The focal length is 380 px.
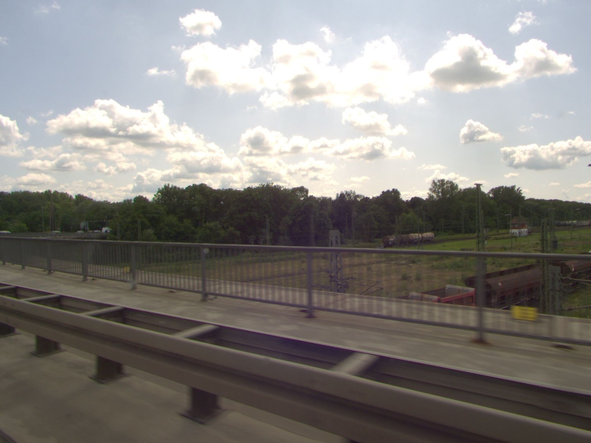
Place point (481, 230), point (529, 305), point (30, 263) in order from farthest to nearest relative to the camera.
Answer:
1. point (481, 230)
2. point (529, 305)
3. point (30, 263)

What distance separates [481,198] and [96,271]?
176 ft

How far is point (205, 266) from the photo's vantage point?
22.5ft

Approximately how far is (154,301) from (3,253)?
1134 cm

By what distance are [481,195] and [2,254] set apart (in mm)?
53419

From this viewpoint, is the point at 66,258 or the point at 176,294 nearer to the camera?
the point at 176,294

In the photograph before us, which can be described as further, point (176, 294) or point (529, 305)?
point (529, 305)

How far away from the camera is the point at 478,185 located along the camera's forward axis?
52259 mm

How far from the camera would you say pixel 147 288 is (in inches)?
330

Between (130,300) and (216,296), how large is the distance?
1659mm

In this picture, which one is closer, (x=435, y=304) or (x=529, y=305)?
(x=435, y=304)

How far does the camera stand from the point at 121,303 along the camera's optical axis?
689cm

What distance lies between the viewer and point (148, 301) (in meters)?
6.99

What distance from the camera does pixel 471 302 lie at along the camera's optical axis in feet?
105

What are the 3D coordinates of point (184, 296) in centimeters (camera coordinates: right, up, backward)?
(-212, -139, -738)

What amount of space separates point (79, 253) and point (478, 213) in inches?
2102

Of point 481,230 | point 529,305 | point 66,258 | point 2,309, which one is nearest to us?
point 2,309

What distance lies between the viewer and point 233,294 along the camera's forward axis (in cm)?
734

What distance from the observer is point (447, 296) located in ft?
113

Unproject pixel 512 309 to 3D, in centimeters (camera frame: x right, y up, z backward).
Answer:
(2364, -916, -3923)

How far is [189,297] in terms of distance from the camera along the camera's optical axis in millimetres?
7272

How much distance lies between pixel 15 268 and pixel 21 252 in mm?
652

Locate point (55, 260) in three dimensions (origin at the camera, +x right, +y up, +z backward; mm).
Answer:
(-6747, -1078, -11119)
